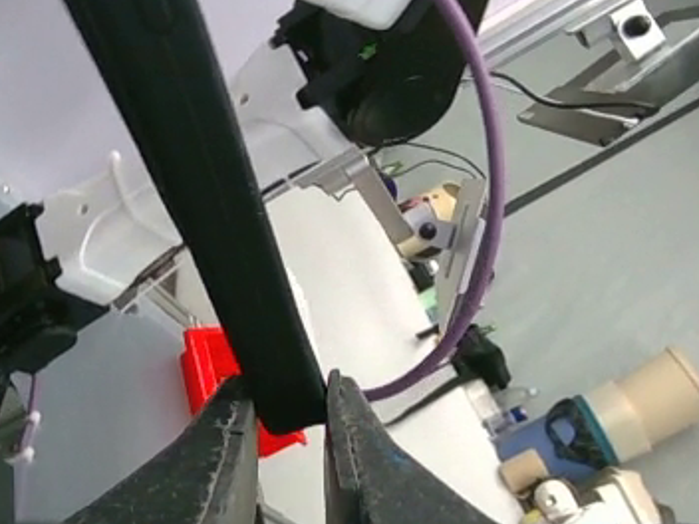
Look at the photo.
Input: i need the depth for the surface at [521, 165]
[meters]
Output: 3.11
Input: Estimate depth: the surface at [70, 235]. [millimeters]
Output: 472
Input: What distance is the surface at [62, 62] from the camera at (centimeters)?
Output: 72
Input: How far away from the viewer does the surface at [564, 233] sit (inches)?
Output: 115
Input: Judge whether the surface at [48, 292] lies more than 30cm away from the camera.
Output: yes
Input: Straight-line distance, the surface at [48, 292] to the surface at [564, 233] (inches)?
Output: 103
